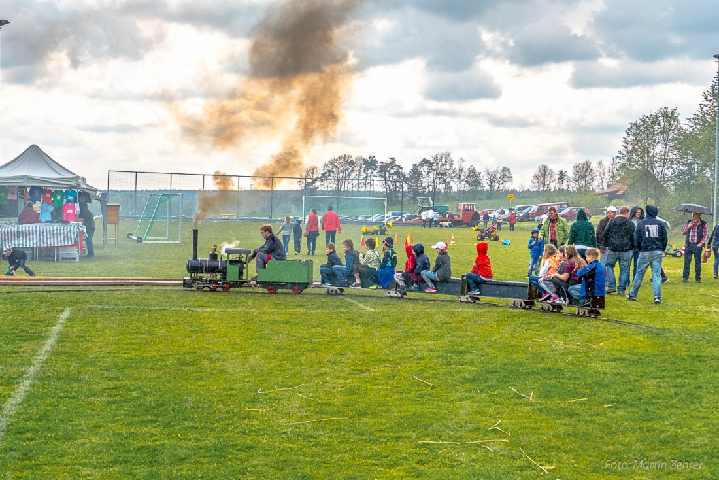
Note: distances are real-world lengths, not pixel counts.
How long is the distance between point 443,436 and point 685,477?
6.49 ft

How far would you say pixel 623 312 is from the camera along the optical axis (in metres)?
13.1

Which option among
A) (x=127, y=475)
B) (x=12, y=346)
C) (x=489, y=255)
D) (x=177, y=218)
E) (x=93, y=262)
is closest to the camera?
(x=127, y=475)

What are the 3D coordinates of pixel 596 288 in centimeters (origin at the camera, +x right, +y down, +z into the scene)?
(413, 85, 1241)

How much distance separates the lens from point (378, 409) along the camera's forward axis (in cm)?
713

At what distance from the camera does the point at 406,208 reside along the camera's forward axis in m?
61.2

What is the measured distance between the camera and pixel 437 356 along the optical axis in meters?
9.39

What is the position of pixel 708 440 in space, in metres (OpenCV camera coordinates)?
(3.10, 1.78, 6.32)

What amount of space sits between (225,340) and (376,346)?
221 centimetres

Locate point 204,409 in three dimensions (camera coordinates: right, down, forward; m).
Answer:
(-1.53, 1.68, 7.07)

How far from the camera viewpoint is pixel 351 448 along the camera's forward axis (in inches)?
240

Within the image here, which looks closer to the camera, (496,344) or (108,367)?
(108,367)

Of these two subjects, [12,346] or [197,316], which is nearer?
[12,346]

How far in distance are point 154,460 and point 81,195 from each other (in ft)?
72.0

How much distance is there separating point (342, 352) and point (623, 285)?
28.0ft

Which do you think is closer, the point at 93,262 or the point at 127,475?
the point at 127,475

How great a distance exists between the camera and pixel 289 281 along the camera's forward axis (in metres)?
15.7

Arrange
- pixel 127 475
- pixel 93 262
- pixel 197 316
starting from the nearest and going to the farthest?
1. pixel 127 475
2. pixel 197 316
3. pixel 93 262

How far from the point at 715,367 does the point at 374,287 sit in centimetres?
809

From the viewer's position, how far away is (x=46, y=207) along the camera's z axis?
82.7 feet

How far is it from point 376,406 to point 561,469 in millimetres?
2109

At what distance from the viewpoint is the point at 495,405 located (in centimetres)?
729

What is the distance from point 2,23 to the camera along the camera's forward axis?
20.6 metres
